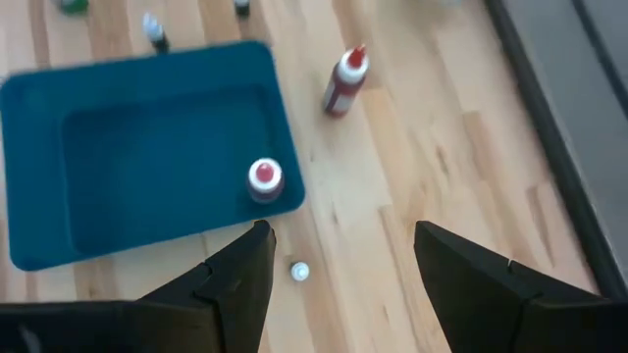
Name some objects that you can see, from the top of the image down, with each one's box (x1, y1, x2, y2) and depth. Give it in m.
- small white bottle: [142, 13, 170, 53]; 0.354 m
- blue plastic tray: [0, 42, 304, 270]; 0.353 m
- red bottle with white cap: [323, 45, 369, 118]; 0.312 m
- red bottle with white cap: [247, 158, 284, 204]; 0.269 m
- small white bottle: [290, 262, 310, 281]; 0.331 m

